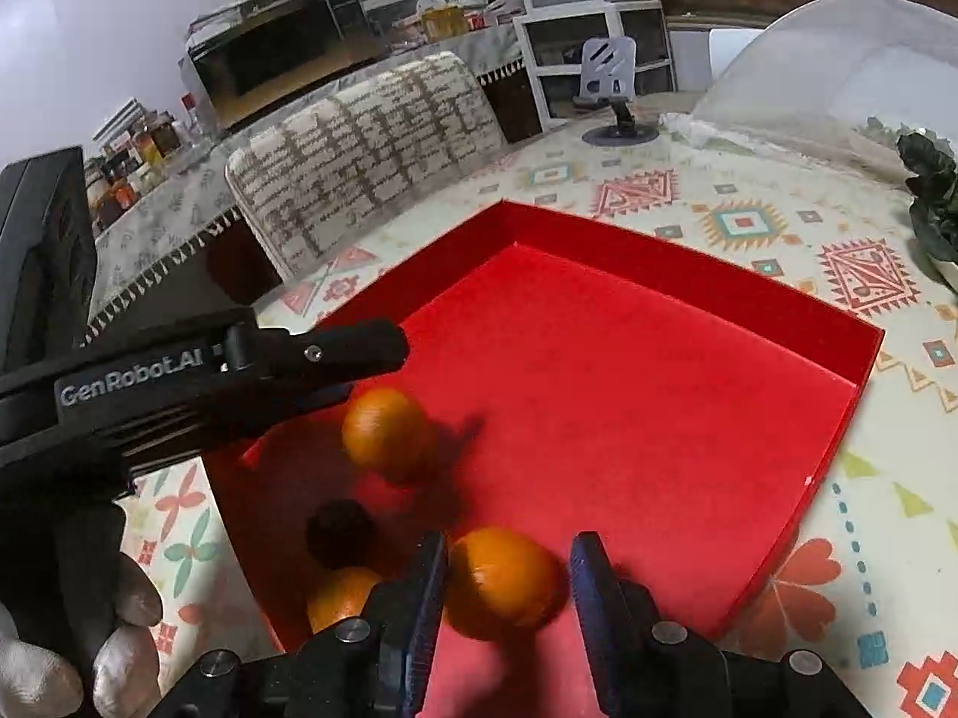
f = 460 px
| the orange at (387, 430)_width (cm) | 4.1 |
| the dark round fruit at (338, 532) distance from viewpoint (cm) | 16.1 |
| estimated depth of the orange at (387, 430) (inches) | 7.0 |
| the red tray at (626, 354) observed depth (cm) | 20.6 |
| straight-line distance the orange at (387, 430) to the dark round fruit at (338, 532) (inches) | 1.7 |
